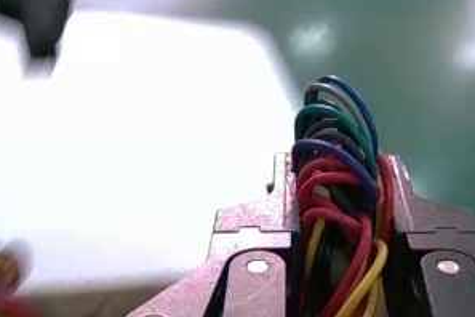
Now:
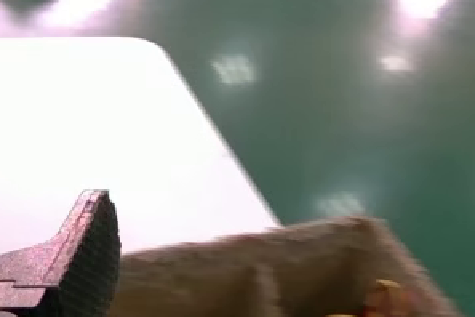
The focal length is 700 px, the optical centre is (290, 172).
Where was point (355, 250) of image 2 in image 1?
hidden
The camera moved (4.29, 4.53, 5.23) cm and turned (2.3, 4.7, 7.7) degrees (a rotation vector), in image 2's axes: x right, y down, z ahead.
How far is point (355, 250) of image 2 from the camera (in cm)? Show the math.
In image 1: hidden, so can't triangulate
Estimated depth ≈ 49.1 cm
